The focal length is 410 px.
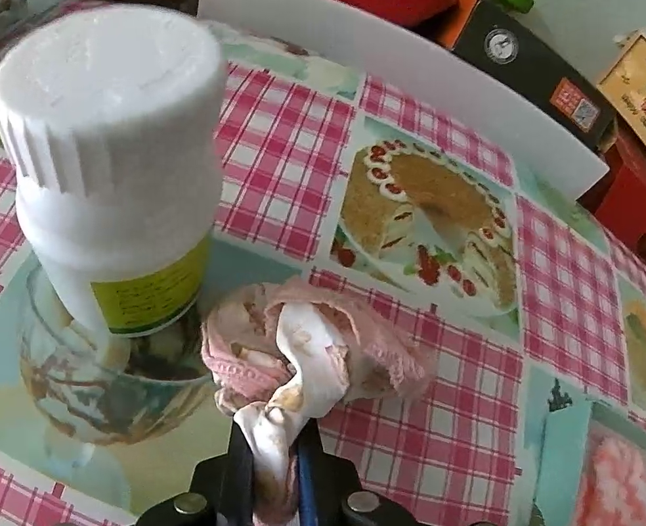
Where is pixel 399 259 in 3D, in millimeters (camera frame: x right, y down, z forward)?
(37, -2, 194)

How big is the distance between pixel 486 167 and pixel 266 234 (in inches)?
6.85

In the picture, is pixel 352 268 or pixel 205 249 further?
pixel 352 268

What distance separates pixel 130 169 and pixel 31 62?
35mm

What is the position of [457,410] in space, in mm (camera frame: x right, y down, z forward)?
(62, 63, 165)

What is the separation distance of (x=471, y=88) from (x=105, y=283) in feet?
1.051

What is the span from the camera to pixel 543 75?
288 mm

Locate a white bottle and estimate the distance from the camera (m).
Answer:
(113, 160), 0.062 m

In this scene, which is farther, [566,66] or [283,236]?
[566,66]

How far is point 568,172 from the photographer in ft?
1.091

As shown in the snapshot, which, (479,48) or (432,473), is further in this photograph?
(479,48)

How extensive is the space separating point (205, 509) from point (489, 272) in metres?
0.194

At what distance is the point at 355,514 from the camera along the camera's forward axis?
67 mm

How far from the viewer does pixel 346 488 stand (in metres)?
0.078

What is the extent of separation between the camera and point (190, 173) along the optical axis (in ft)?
0.270

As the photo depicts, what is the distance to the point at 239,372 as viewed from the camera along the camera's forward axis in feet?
0.353

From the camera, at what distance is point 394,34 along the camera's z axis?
11.31 inches

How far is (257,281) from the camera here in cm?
16.3
